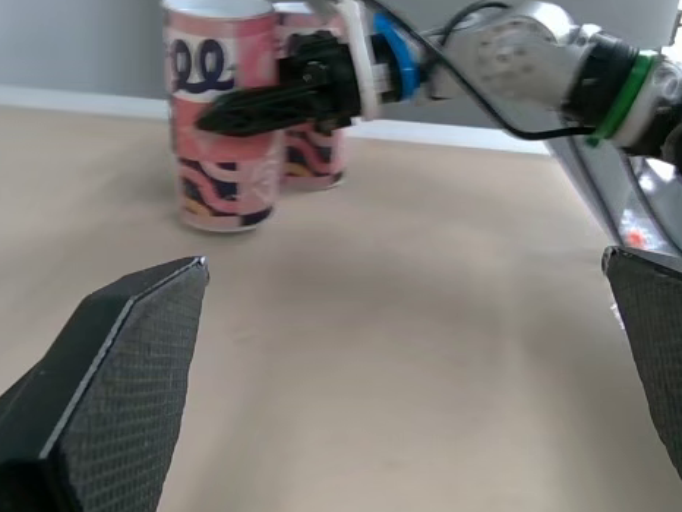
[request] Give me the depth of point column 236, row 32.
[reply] 33.8 centimeters.
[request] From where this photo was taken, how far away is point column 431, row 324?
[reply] 32.6 centimeters.
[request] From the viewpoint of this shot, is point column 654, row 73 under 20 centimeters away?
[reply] No.
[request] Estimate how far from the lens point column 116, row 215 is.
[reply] 42.0 centimeters.
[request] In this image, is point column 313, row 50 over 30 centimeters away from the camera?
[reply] Yes.
